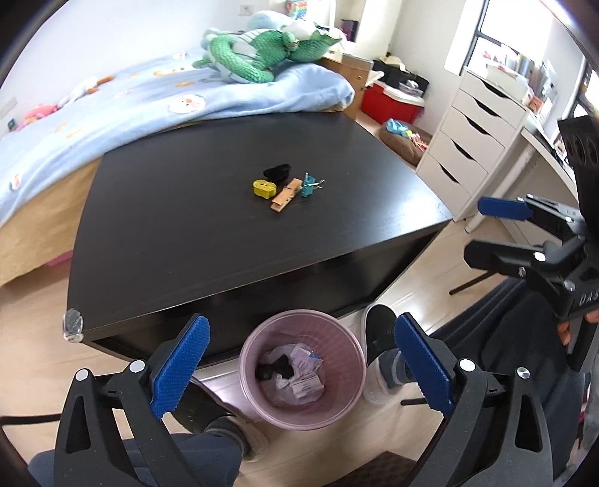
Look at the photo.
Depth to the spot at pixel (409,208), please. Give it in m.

0.325

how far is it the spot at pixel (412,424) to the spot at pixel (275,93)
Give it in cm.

92.5

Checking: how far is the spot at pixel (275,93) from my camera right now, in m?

0.442

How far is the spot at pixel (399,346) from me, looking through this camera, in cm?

10.2

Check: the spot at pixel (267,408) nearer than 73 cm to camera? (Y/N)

Y

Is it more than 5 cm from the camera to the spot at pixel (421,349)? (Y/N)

Y

